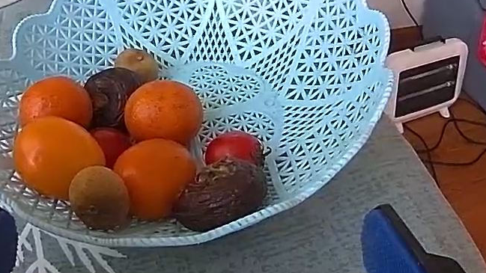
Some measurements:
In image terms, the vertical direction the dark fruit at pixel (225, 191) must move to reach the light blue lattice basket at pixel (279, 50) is up.
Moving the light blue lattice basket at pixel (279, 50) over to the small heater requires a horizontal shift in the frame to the right.
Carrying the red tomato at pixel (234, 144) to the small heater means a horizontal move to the right in the frame.
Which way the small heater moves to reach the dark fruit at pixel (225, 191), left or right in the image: left.
